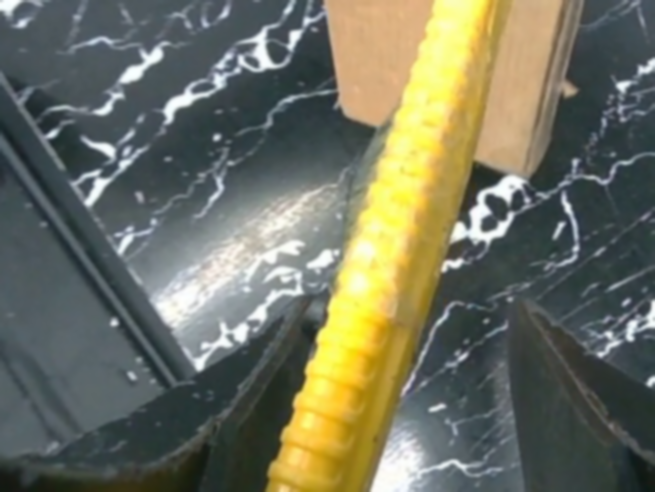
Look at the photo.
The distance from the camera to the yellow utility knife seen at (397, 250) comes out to 9.1 cm.
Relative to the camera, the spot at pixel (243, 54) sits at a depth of 41.4 cm.
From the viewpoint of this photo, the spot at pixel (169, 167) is 41.1 cm away.
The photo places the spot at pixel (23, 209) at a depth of 42.1 cm.
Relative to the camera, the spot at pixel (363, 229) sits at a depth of 9.2 cm.
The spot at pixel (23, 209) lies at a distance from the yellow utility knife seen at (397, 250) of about 37.7 cm.
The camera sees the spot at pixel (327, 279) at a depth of 38.7 cm.
